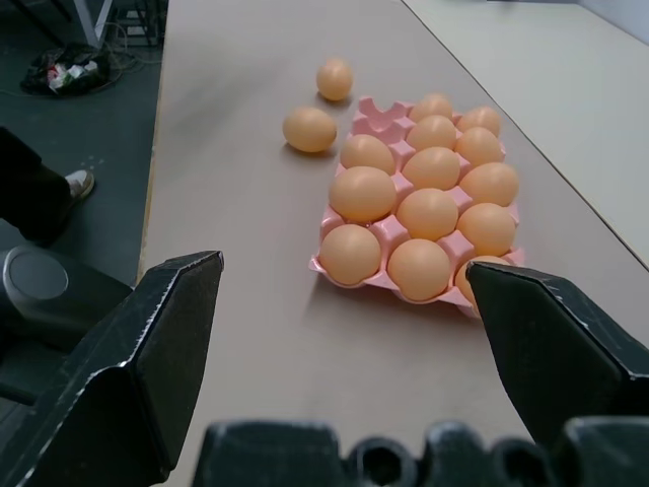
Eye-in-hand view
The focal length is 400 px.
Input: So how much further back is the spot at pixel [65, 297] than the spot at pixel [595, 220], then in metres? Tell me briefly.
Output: Around 0.057 metres deeper.
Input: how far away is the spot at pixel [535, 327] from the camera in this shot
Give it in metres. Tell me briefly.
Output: Maybe 0.075 metres.
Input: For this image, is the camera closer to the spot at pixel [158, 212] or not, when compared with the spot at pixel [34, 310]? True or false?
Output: true
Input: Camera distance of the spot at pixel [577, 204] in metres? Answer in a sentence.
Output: The camera is 0.358 metres from the spot at pixel [577, 204].
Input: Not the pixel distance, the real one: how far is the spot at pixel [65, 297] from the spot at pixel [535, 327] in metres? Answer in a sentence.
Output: That's roughly 0.445 metres.
